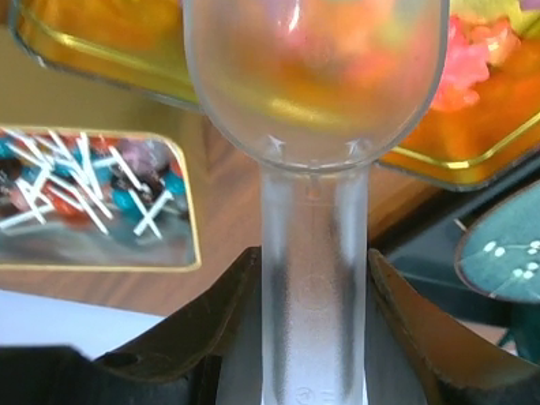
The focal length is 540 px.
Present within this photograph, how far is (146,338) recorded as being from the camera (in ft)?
0.28

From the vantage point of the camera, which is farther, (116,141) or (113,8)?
(116,141)

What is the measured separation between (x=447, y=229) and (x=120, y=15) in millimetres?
250

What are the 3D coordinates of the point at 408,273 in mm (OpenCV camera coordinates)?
(107, 55, 409)

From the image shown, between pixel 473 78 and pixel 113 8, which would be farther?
pixel 473 78

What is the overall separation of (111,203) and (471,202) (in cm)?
19.1

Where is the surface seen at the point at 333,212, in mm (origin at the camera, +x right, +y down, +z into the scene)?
(14, 2, 120)

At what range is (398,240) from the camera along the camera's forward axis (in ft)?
1.07

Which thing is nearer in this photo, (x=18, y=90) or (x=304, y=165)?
(x=304, y=165)

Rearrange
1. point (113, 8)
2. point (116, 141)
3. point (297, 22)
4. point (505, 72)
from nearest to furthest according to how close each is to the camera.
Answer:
point (297, 22)
point (113, 8)
point (505, 72)
point (116, 141)

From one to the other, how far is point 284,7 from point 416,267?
32.5 cm

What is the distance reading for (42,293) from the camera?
0.46 meters

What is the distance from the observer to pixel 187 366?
2.76 inches

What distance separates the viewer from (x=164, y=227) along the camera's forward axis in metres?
0.30

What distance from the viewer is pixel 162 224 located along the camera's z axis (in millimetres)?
298

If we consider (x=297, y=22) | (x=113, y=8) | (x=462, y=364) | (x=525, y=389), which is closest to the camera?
(x=525, y=389)

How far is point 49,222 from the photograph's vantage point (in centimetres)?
29.9

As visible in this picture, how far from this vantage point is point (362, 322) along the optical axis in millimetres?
128

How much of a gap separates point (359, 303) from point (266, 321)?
22mm

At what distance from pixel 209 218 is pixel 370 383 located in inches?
9.31

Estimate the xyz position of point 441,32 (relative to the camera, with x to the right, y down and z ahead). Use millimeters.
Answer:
(38, -38, 116)

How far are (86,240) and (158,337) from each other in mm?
226

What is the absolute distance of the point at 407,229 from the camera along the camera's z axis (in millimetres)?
324
